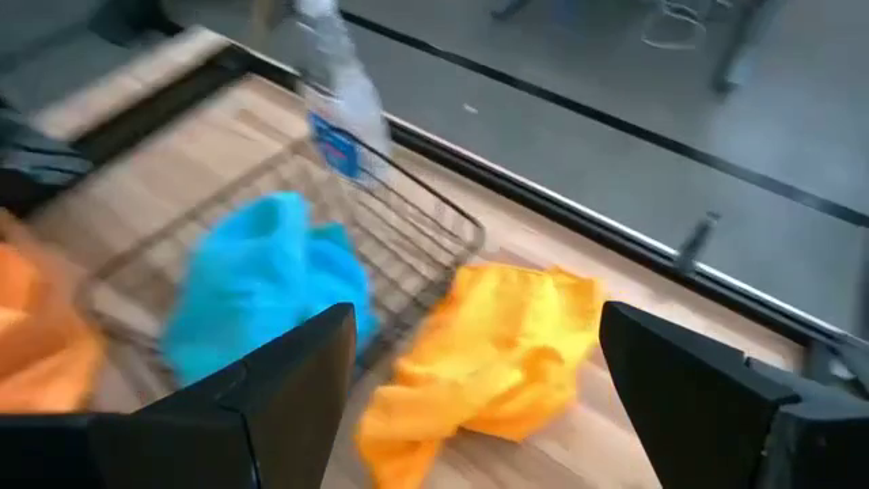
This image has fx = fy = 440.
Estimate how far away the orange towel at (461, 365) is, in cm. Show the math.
Actual size ≈ 14.9 cm
Opposite edges: (417, 335), (543, 423)
Size in pixels = sqrt((543 - 417)^2 + (423 - 335)^2) = 154 px
Distance = focal length * actual size / size in pixels = 440 * 14.9 / 154 = 42.6 cm
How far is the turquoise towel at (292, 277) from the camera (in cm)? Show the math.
Actual size ≈ 16.6 cm
Opposite edges: (179, 298), (361, 265)
Size in pixels = sqrt((361 - 179)^2 + (298 - 265)^2) = 185 px
Distance = focal length * actual size / size in pixels = 440 * 16.6 / 185 = 39.5 cm
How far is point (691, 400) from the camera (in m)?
0.07
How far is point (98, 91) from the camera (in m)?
0.71
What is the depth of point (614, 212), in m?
1.70
